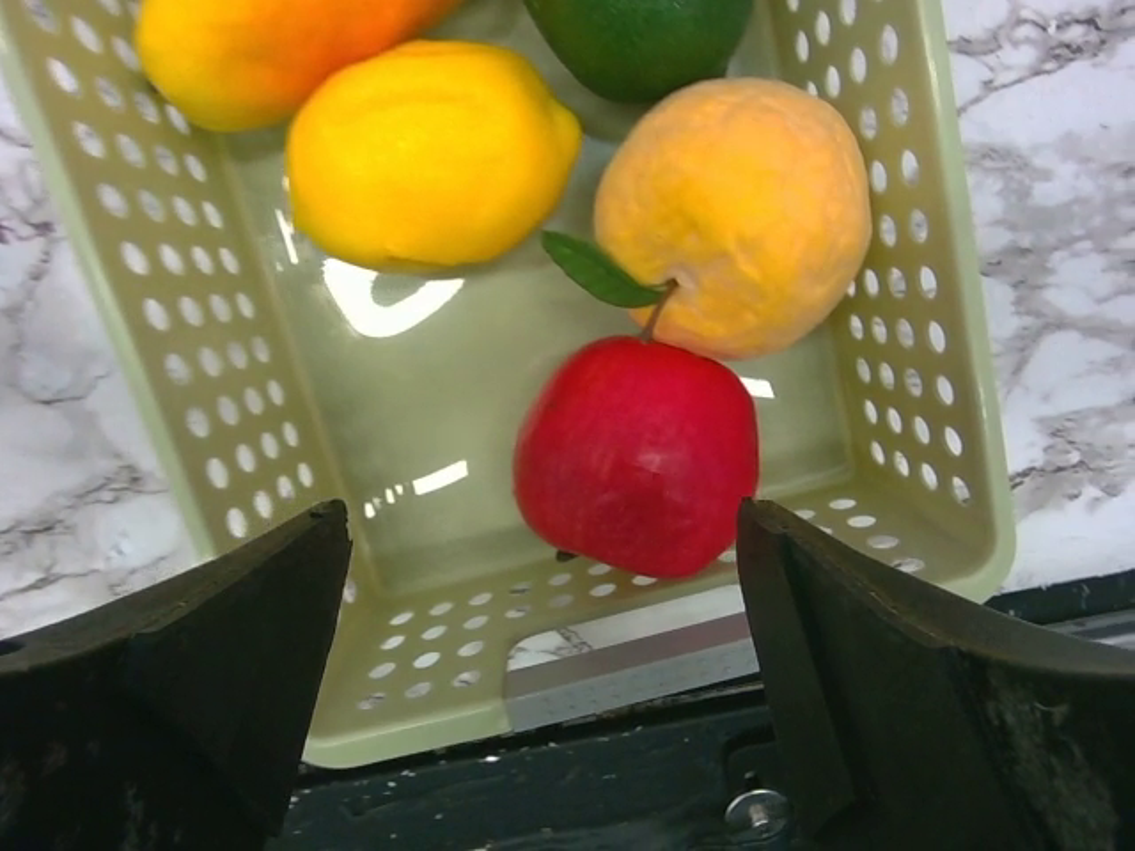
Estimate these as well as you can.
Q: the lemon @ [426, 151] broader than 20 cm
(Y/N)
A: N.
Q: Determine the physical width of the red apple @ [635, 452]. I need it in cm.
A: 7 cm.
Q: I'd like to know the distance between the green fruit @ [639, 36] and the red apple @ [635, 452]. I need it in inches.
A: 4 in.
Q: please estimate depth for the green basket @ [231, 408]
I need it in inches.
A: 8 in.
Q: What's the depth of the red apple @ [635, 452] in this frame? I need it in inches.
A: 7 in.
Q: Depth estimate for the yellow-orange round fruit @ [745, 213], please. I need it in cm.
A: 17 cm.
